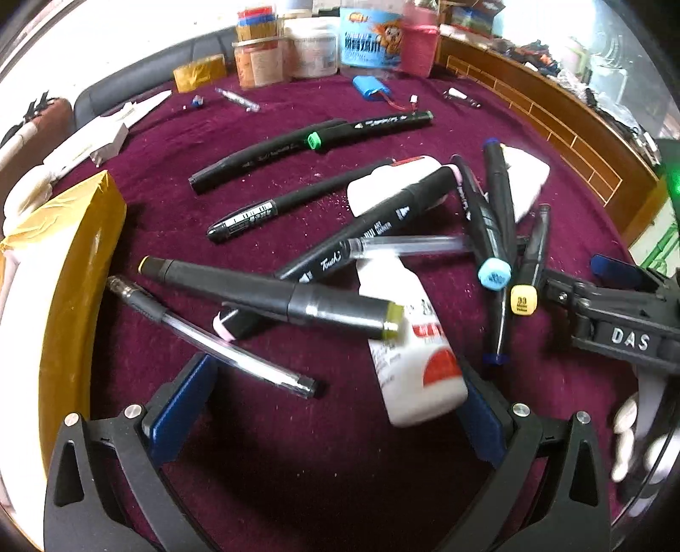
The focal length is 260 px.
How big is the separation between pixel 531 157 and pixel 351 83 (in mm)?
262

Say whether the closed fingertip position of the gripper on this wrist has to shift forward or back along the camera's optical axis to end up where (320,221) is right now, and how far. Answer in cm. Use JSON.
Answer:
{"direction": "forward", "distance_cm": 2.6}

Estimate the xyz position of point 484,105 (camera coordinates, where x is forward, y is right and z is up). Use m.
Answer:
(0.281, 0.240, 0.266)

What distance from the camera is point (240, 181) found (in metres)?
0.18

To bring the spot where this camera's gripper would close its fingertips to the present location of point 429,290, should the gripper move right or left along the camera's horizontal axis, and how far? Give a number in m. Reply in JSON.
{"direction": "right", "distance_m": 0.054}

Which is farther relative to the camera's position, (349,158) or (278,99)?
(278,99)

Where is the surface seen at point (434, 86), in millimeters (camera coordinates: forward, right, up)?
(306, 169, 305)

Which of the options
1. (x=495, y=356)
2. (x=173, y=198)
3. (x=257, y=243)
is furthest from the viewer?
(x=173, y=198)

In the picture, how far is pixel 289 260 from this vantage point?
0.466 feet

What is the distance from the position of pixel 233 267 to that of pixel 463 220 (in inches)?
5.83

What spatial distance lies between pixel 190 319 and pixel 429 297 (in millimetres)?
125

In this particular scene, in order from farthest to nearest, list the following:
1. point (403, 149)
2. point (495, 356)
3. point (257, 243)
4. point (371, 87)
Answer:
point (371, 87)
point (403, 149)
point (257, 243)
point (495, 356)

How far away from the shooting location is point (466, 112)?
267 mm

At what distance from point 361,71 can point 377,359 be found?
1.348ft

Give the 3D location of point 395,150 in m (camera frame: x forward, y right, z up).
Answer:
(0.200, 0.058, 0.110)

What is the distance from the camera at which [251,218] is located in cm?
14.9

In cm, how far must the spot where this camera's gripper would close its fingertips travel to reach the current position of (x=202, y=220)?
11.5

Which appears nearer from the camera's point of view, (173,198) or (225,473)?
(225,473)

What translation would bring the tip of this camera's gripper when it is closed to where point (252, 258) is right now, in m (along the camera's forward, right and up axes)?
(0.012, -0.042, 0.047)

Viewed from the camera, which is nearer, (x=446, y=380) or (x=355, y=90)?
(x=446, y=380)

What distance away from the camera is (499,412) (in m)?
0.06

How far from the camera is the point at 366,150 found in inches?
7.84

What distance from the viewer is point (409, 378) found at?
0.08 meters

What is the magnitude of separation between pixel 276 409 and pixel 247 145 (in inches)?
8.34

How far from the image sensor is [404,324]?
86mm

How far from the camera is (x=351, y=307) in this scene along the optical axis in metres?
0.08

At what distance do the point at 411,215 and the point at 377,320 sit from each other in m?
0.06
